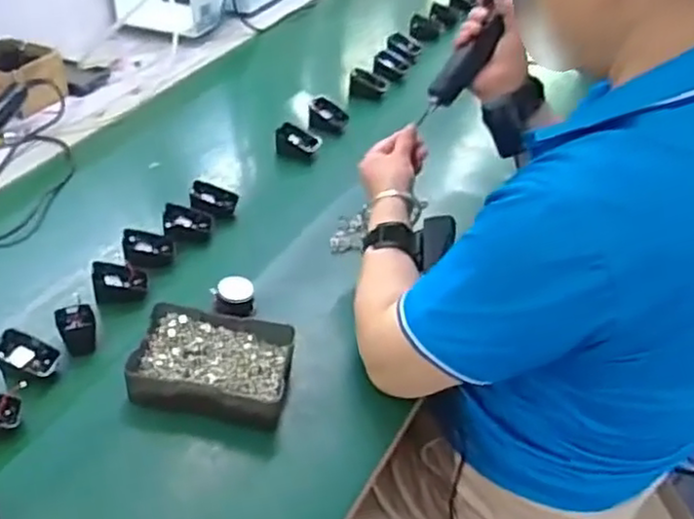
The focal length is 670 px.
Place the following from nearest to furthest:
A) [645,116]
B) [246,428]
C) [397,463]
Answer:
[645,116], [246,428], [397,463]

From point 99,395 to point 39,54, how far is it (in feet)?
2.74

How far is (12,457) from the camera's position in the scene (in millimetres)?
595

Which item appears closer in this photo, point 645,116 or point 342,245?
point 645,116

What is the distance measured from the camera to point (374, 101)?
1.32 m

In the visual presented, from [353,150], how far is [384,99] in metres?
0.24

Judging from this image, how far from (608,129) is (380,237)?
0.26 metres

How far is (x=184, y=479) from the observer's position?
646 millimetres

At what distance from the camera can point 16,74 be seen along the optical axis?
1.16 metres

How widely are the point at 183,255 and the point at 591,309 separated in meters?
0.52

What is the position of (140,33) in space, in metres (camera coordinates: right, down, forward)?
(-0.471, -0.496, 1.531)

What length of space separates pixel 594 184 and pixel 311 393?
0.32 m

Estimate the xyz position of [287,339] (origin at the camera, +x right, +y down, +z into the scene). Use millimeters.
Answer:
(-68, 88, 716)

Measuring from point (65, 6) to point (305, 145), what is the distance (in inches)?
25.73

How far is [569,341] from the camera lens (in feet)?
1.90

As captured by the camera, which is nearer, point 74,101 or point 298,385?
point 298,385

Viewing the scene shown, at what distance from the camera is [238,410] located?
64.7 centimetres

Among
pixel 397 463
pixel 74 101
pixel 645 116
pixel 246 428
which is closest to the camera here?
pixel 645 116

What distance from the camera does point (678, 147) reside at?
593mm

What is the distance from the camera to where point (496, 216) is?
1.980ft

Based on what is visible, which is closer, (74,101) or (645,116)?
(645,116)

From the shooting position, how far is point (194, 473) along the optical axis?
2.124ft

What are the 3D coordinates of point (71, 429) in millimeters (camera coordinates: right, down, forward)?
(-284, 175, 635)
